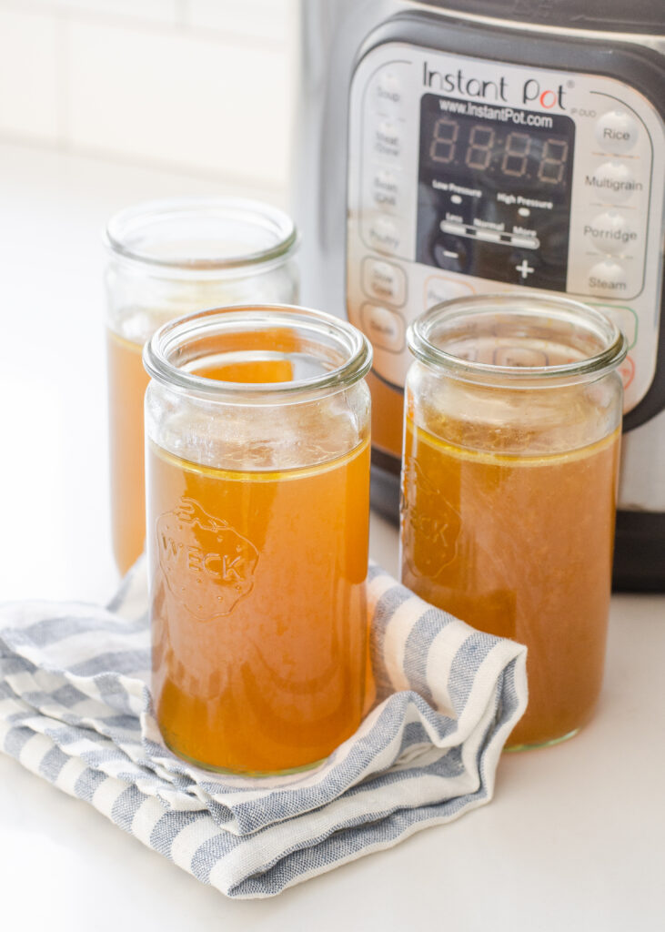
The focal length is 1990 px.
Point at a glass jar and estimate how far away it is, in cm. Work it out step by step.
Position in the image: (259, 534)
Opposite edges: (259, 307), (259, 773)
Apparent size = 773 − 307 = 466 px
Real size ≈ 18.1 cm
Depth = focal length × real size ÷ apparent size = 1990 × 18.1 ÷ 466 = 77.3 cm
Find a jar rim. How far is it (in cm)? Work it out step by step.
Position in the image: (247, 324)
Opposite edges: (144, 352), (370, 352)
Apparent size = 370 − 144 = 226 px
Real size ≈ 8.9 cm
Depth = focal length × real size ÷ apparent size = 1990 × 8.9 ÷ 226 = 78.4 cm
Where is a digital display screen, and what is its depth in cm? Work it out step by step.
Position in the image: (495, 192)
Opposite edges: (465, 101), (528, 285)
Apparent size = √((528 − 465)² + (285 − 101)²) = 194 px
Real size ≈ 8.3 cm
Depth = focal length × real size ÷ apparent size = 1990 × 8.3 ÷ 194 = 85.1 cm
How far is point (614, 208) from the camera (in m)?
0.826
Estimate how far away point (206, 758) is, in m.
0.799
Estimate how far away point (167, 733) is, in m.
0.810
